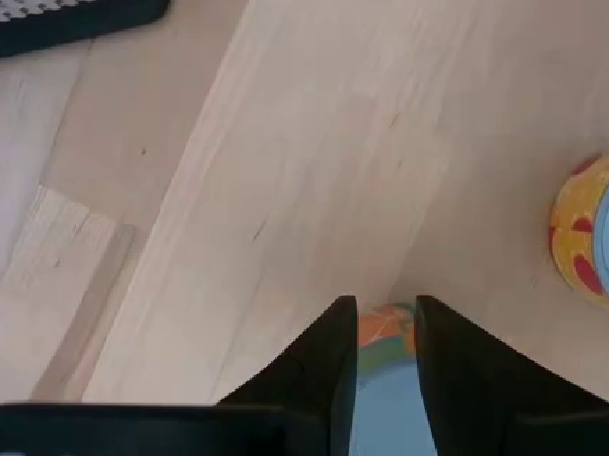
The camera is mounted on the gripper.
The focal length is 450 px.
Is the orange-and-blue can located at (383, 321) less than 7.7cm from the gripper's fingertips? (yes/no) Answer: yes
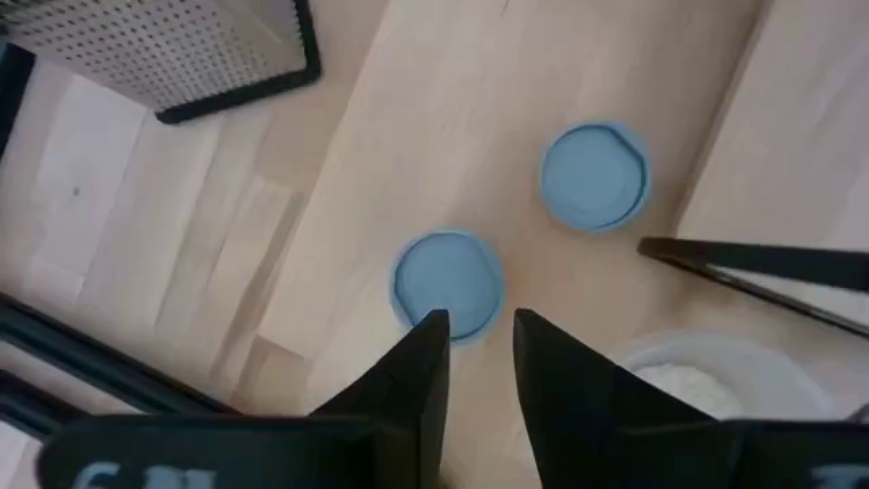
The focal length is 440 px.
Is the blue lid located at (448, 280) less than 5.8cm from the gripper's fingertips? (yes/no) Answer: no
